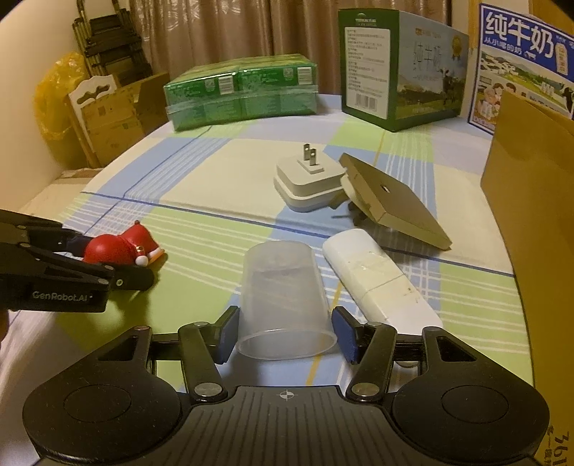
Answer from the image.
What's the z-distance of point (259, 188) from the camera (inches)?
Around 11.0in.

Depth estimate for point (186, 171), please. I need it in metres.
Around 0.324m.

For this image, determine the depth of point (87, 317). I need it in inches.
Around 6.9in.

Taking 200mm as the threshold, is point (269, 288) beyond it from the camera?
No.

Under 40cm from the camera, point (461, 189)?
Yes.

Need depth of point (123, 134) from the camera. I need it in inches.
Around 36.4in.

